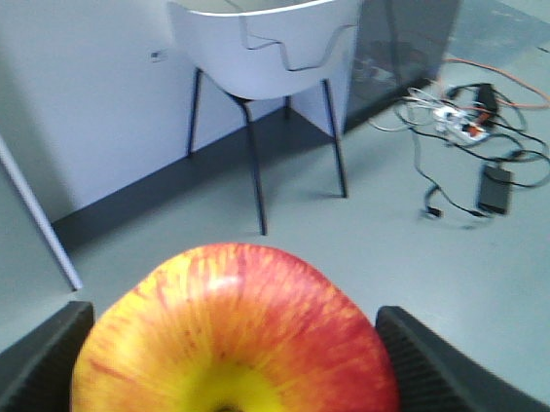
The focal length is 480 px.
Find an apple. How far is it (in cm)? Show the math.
Pixel: (235, 360)
Edges: (80, 355), (386, 355)
Apparent size = 386 - 80 = 306 px
Physical size ~ 6.4 cm
Depth = focal length * physical size / apparent size = 480 * 6.4 / 306 = 10.0 cm
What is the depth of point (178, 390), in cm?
9.5
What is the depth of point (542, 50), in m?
2.338
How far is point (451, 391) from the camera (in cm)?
8.2
